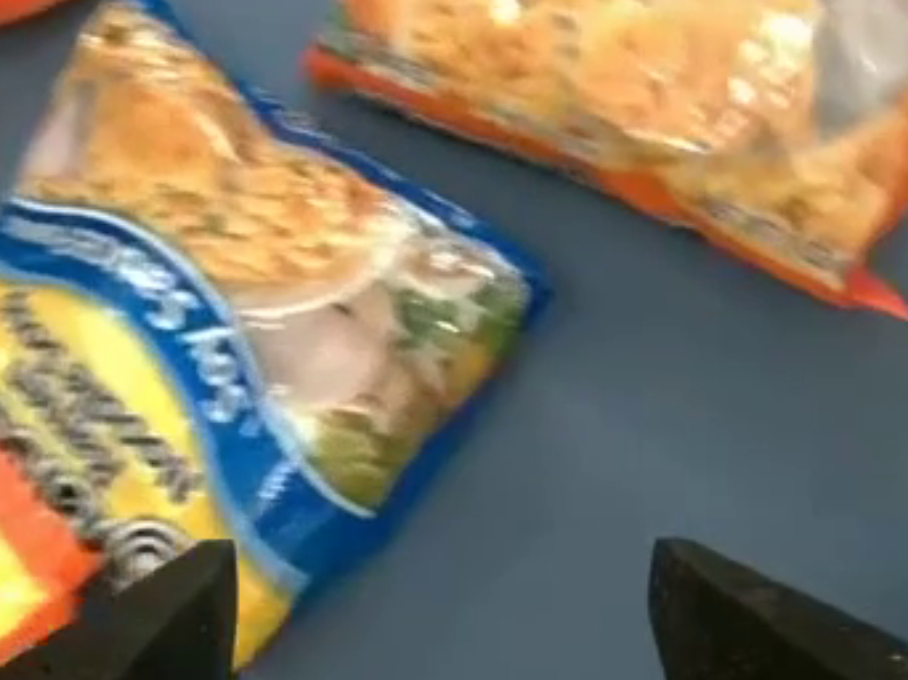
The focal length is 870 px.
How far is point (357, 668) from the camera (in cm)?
18.7
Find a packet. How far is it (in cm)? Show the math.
Location: (237, 314)
Endpoints: (69, 515), (334, 143)
Size in pixels = √((334 - 69)² + (515 - 143)²) = 457 px
True size ≈ 9.5 cm
Distance = focal length · true size / size in pixels = 870 · 9.5 / 457 = 18.1 cm
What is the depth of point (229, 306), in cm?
16.9
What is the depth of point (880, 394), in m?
0.156
